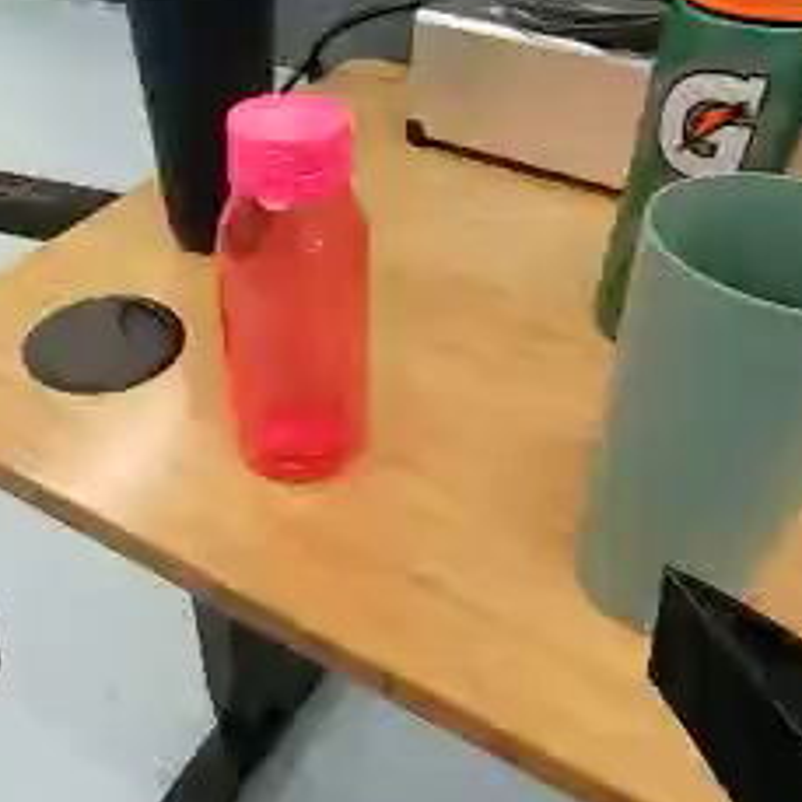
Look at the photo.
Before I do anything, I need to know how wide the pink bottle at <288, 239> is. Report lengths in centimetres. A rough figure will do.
About 6cm.

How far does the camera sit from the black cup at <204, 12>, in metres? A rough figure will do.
About 0.45m from the camera.

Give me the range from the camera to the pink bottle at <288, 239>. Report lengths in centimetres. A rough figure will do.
32cm or so.

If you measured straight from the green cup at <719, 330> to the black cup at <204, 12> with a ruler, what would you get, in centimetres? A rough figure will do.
About 33cm.

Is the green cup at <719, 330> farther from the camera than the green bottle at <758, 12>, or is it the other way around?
The green bottle, I'd say.

